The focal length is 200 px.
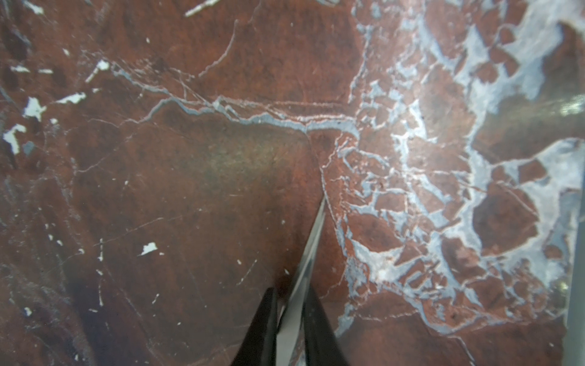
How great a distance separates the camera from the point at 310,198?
86mm

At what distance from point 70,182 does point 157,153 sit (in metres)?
0.06

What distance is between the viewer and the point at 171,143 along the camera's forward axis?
0.09 m

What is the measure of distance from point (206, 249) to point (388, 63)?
0.11 meters

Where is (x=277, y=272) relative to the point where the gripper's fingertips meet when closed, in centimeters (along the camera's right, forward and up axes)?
(-0.6, 0.3, 1.1)

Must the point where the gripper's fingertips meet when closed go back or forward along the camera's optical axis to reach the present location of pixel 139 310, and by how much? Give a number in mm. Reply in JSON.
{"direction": "forward", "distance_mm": 24}

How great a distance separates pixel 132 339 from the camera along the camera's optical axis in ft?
0.41

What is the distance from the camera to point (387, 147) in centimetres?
7.7

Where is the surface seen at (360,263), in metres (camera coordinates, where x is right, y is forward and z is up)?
(0.030, 0.089, -0.033)

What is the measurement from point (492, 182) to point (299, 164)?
7.0 cm

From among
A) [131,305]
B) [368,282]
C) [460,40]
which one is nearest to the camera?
[460,40]

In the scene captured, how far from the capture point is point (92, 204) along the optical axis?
0.11m

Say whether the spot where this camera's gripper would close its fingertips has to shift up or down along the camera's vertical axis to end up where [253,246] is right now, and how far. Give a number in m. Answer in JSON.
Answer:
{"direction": "up", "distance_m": 0.023}

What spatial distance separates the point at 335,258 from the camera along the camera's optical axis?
9.0 cm

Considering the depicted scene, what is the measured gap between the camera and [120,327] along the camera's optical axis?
124 mm

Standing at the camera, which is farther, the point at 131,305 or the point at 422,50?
the point at 131,305

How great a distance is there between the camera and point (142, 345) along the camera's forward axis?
4.88 inches

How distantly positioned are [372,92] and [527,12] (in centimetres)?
4.8

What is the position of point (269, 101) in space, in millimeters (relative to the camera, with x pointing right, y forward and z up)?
(-9, 80, 29)

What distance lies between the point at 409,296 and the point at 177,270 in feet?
0.37

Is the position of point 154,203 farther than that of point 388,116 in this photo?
Yes

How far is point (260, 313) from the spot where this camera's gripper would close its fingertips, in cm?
2.2

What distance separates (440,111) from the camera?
2.82 inches

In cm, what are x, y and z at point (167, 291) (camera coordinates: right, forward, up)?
(-6.7, 11.1, -5.5)

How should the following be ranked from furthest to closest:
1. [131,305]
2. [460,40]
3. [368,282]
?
1. [131,305]
2. [368,282]
3. [460,40]

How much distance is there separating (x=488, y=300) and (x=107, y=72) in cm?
18.4

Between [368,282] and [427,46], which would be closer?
[427,46]
